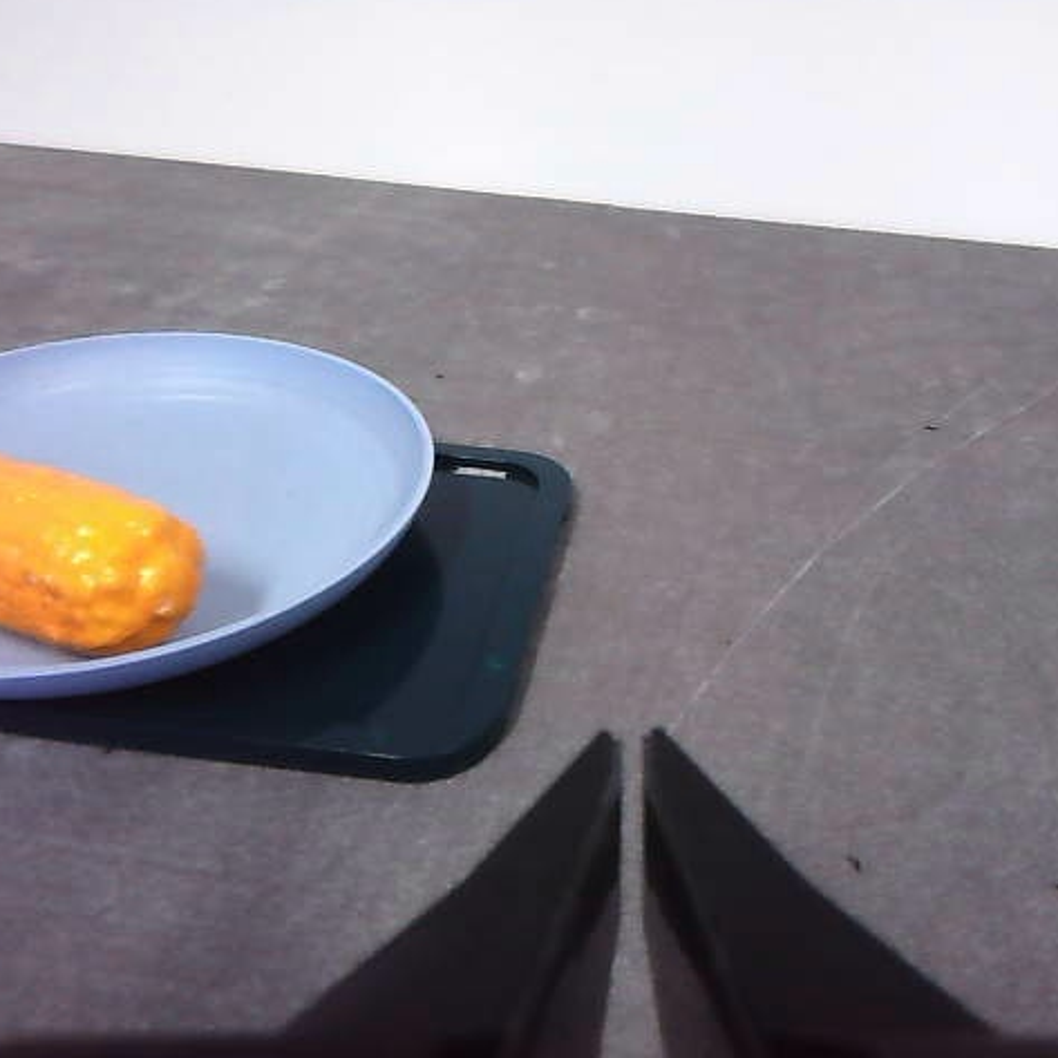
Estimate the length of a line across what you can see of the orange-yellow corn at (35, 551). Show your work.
Physical size ~ 4.5 cm
Endpoints: (12, 630), (60, 470)
Size in pixels = sqrt((60 - 12)**2 + (630 - 470)**2) = 167 px
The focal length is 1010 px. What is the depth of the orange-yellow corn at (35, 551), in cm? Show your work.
Distance from the camera = focal length * physical size / size in pixels = 1010 * 4.5 / 167 = 27.2 cm
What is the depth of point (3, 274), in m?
0.53
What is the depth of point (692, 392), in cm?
47.5
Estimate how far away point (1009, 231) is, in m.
0.69
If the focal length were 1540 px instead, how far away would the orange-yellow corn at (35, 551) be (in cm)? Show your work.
Distance from the camera = focal length * physical size / size in pixels = 1540 * 4.5 / 167 = 41.5 cm
